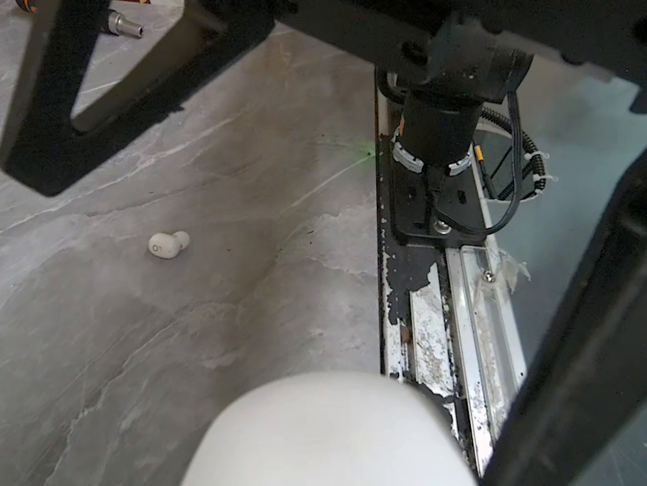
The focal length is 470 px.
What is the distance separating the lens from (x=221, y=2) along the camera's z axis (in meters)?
0.114

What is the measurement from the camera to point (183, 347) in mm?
294

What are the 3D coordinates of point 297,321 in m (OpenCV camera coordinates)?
(-0.017, 0.047, 0.312)

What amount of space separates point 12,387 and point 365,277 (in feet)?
0.737

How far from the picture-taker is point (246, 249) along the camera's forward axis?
34.7cm

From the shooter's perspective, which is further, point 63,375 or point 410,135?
point 410,135

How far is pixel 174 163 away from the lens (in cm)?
40.3

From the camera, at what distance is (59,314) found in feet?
0.991

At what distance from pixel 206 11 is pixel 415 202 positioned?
10.92 inches

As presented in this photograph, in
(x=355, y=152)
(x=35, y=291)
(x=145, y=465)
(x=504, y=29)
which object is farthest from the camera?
(x=355, y=152)

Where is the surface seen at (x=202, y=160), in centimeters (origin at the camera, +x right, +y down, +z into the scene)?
(-10.6, -6.9, 40.8)

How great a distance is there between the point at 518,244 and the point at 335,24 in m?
0.293

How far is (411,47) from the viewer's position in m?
0.113

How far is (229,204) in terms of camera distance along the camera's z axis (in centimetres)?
37.7

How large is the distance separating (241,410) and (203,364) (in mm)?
220

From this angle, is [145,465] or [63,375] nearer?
[145,465]

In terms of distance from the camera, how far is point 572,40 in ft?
0.293

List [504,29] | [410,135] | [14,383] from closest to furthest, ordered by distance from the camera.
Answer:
[504,29] < [14,383] < [410,135]

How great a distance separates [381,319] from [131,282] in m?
0.171

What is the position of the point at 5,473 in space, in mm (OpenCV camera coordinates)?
(-161, 108, 243)

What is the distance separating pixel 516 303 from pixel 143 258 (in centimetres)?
26.5

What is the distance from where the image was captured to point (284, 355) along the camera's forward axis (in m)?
0.295

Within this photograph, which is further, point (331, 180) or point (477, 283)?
point (331, 180)
